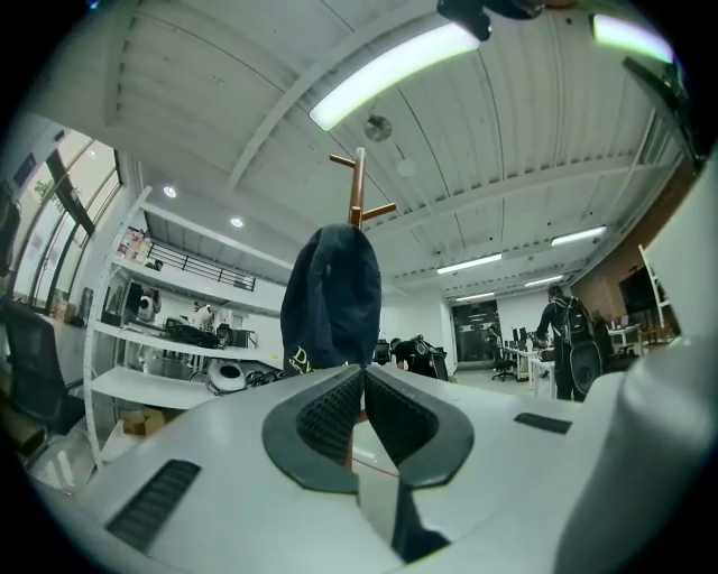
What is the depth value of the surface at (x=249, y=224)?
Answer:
about 237.2 cm
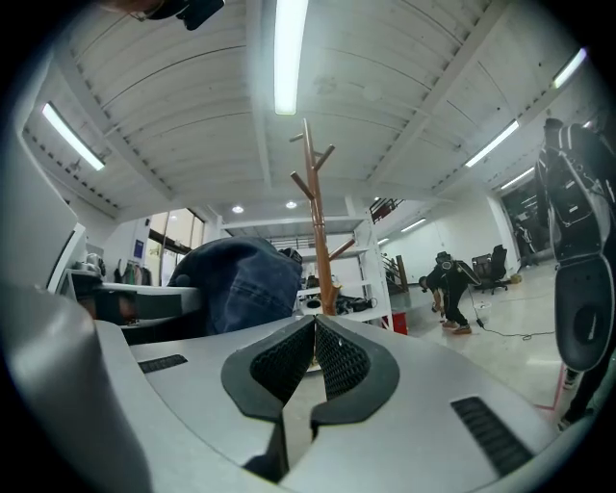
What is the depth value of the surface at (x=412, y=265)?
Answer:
about 486.1 cm
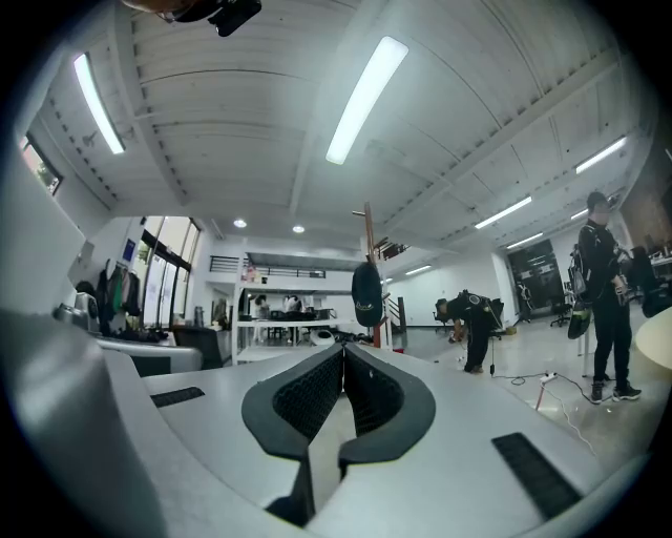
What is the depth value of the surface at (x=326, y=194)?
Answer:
about 234.9 cm
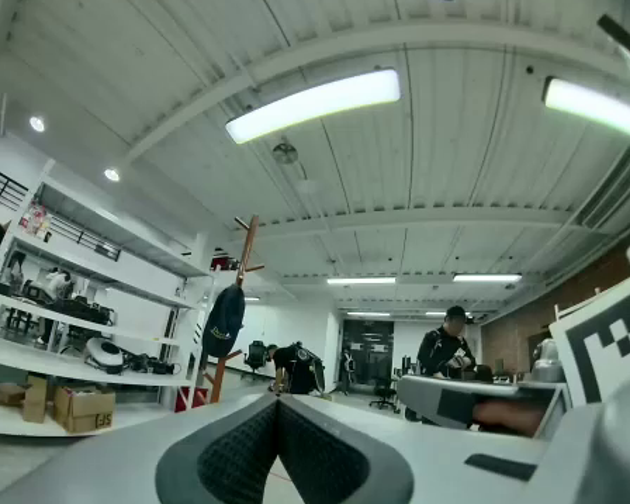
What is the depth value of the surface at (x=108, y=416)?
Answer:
about 82.0 cm
